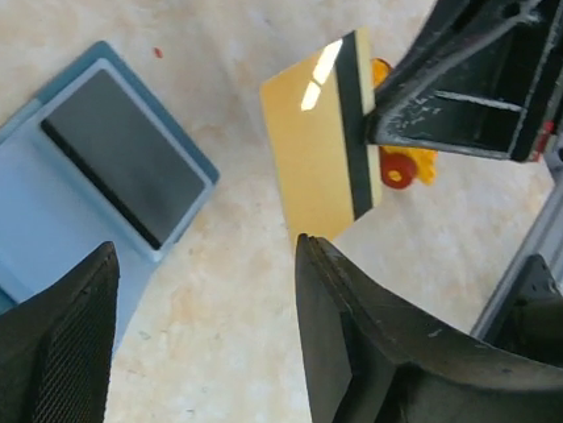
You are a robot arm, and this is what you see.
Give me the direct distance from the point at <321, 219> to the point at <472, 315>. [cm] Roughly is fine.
33 cm
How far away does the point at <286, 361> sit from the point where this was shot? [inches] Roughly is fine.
14 in
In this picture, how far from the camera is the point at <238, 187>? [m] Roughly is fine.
0.35 m
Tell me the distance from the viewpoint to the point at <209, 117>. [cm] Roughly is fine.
35 cm
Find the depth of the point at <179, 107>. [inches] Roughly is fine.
13 in
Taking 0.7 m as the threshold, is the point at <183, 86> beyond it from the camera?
no
